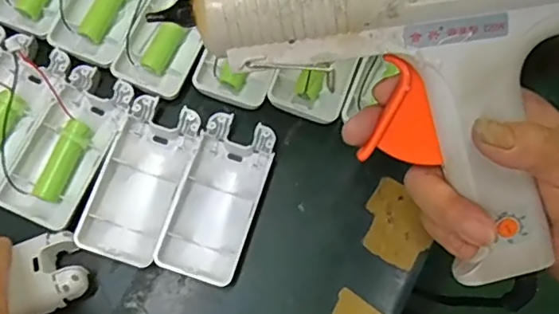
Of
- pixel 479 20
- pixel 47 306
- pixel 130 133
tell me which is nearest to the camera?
pixel 479 20

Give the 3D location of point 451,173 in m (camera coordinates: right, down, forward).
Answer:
(0.083, 0.008, 0.265)

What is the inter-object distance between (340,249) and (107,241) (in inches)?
5.27

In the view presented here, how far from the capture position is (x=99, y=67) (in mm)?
333

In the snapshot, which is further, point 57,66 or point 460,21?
point 57,66

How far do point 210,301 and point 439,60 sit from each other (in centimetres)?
17.8

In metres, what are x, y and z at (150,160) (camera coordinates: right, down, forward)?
(-0.076, 0.002, 0.325)

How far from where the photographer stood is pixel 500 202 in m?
0.261

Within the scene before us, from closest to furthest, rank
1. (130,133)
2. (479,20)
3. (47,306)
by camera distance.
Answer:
1. (479,20)
2. (47,306)
3. (130,133)

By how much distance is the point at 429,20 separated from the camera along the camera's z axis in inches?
9.40

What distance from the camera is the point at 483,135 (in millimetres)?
233

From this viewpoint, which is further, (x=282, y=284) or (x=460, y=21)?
(x=282, y=284)

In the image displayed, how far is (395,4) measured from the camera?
0.233 metres

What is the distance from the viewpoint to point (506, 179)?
0.844 feet

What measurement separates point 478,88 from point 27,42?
0.862ft

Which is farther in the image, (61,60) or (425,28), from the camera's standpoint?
(61,60)

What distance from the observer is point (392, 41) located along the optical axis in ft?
0.801

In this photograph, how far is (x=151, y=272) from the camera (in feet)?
1.030

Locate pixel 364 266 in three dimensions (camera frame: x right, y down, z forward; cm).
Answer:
(4.9, 6.3, 31.7)

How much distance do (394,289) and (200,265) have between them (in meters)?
0.111

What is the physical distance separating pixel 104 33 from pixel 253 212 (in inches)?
5.76

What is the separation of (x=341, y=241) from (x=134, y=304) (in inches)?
4.84

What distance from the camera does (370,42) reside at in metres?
0.245
